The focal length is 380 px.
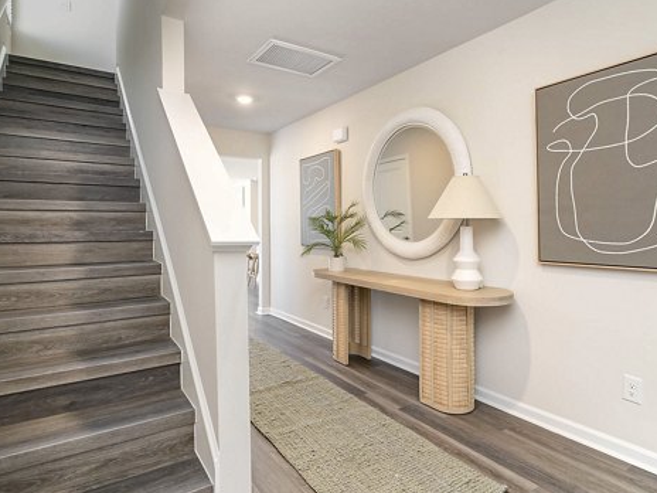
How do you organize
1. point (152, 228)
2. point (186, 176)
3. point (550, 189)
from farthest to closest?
1. point (152, 228)
2. point (550, 189)
3. point (186, 176)

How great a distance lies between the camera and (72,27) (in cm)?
469

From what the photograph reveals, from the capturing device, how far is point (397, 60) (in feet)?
9.27

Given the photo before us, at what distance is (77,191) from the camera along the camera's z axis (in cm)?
268

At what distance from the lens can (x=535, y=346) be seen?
7.45 feet

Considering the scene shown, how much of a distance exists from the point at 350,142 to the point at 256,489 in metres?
2.89

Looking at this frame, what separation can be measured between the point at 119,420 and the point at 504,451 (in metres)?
1.86

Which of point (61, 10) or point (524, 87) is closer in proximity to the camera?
point (524, 87)

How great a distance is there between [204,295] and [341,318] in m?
1.89

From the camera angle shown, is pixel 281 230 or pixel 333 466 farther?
pixel 281 230

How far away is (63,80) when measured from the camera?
353cm

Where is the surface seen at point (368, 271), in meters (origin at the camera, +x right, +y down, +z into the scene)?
(0.38, 0.22, 3.53)

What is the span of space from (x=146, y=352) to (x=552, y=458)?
2.09 meters

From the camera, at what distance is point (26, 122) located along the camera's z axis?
9.68ft

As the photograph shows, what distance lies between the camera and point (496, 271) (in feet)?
8.10

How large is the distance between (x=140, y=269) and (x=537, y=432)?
8.04 feet

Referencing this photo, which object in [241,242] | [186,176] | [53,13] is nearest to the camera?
[241,242]

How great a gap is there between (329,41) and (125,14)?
2209 mm

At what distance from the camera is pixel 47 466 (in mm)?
1509

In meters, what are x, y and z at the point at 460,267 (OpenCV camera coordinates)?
(0.86, 0.13, 2.46)

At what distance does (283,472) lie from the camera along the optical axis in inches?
75.3

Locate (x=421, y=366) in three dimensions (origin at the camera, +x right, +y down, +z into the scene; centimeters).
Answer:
(63, 80, 261)

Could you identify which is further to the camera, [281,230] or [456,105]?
[281,230]
